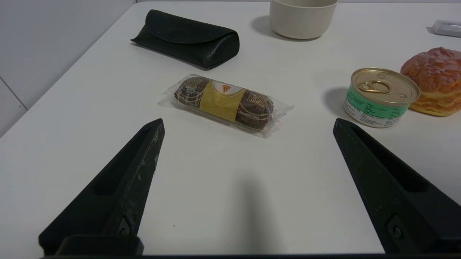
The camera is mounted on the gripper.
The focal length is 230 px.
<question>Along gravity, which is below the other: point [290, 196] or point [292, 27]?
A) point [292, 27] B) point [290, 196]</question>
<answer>B)</answer>
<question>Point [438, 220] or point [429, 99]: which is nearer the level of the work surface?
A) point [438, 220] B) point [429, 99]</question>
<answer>B)</answer>
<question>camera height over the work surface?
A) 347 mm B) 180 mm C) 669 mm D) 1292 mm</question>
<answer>B)</answer>
